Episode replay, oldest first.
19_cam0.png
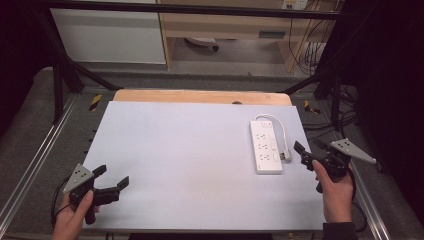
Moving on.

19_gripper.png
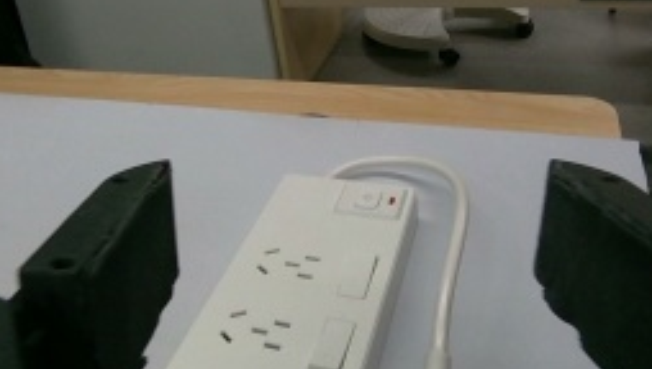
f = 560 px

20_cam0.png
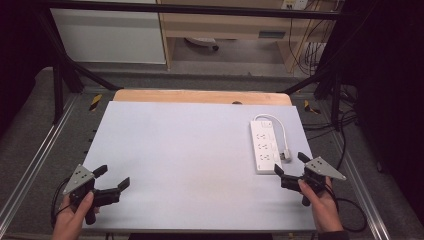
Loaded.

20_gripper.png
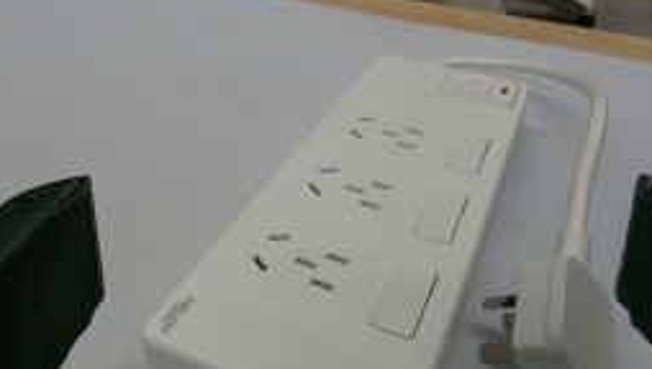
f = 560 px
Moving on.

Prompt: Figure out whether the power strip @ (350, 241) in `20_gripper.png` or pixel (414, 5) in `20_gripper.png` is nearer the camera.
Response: Pixel (414, 5) in `20_gripper.png` and the power strip @ (350, 241) in `20_gripper.png` differ in depth, and the closer of them is the power strip @ (350, 241) in `20_gripper.png`.

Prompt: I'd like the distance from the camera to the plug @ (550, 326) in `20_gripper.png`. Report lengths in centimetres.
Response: The range from the camera to the plug @ (550, 326) in `20_gripper.png` is 16.2cm.

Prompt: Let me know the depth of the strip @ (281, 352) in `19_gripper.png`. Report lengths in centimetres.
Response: From the lens, the strip @ (281, 352) in `19_gripper.png` is about 24.9cm away.

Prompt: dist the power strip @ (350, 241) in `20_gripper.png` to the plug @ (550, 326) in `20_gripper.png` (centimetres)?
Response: The segment joining the power strip @ (350, 241) in `20_gripper.png` and the plug @ (550, 326) in `20_gripper.png` has a length of 7.0cm.

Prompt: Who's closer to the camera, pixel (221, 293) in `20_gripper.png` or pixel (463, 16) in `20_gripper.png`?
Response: Of pixel (221, 293) in `20_gripper.png` and pixel (463, 16) in `20_gripper.png`, the lower depth value goes to pixel (221, 293) in `20_gripper.png`.

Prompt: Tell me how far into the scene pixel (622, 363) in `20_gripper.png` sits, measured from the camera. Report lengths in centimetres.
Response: Measured from the camera, pixel (622, 363) in `20_gripper.png` is 19.3cm away.

